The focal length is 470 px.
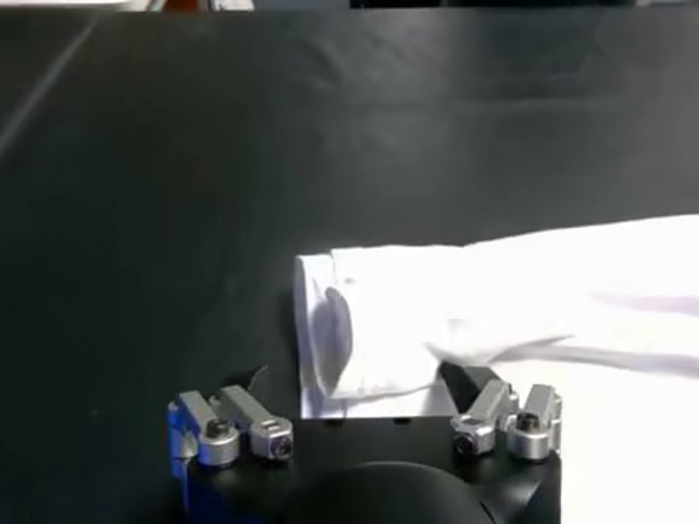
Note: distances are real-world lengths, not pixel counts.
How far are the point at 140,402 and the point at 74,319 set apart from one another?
0.226 feet

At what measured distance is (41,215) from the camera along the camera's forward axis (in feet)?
1.01

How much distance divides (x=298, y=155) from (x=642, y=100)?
0.29 m

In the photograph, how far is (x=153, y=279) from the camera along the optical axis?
0.27 metres

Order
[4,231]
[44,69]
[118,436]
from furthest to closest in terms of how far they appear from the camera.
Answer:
[44,69], [4,231], [118,436]

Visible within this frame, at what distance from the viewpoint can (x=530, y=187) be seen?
0.33 m

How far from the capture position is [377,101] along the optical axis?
39.3 cm

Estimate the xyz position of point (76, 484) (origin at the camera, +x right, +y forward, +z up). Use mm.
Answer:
(-121, 202, -98)

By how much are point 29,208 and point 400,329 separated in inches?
10.52

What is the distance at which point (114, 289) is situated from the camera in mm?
269

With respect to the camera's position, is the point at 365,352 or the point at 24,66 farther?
the point at 24,66

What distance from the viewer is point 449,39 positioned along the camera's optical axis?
1.520 feet

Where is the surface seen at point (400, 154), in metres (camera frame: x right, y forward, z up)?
(0.038, 0.349, 0.080)

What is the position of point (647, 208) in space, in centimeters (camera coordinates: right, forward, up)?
(19.9, 31.4, 3.6)

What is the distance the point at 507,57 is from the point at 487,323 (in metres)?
0.32

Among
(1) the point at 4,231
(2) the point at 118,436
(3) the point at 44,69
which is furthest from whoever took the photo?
(3) the point at 44,69

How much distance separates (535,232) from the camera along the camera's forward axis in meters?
0.30

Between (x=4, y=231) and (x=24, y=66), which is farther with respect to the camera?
(x=24, y=66)

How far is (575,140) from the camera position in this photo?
36.1cm

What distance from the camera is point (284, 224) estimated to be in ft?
1.00

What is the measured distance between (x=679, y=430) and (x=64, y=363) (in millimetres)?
323

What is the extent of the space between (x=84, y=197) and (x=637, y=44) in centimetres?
51.1

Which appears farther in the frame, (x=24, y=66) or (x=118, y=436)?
(x=24, y=66)
